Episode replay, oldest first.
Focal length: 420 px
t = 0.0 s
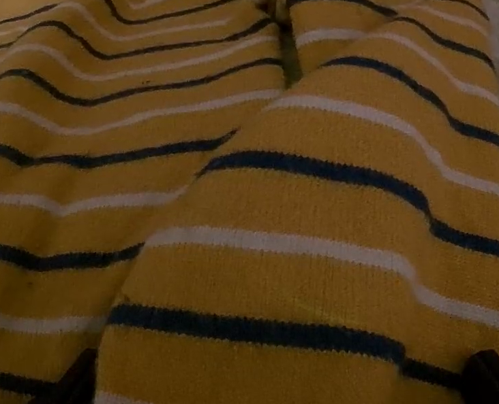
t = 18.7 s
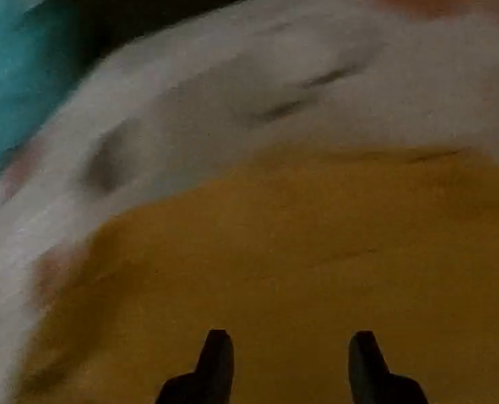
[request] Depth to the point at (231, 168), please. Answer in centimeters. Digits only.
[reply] 28.8
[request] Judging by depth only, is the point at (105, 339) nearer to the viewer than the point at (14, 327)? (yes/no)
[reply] yes
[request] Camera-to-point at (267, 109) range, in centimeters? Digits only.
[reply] 31.2
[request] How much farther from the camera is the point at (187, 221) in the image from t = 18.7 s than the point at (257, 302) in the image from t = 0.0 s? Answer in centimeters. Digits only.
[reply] 18.8
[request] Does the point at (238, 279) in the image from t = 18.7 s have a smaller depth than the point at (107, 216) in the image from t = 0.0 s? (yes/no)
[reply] no
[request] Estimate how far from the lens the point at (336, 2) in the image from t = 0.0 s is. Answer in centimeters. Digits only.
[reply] 16.2
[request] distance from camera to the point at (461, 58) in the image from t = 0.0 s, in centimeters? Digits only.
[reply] 14.5
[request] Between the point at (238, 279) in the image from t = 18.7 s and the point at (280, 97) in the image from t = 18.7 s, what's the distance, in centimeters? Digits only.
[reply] 14.9
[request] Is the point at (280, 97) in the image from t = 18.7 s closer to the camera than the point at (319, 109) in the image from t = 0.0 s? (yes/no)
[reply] no
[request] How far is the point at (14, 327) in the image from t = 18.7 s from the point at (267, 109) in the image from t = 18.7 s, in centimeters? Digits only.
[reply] 30.8
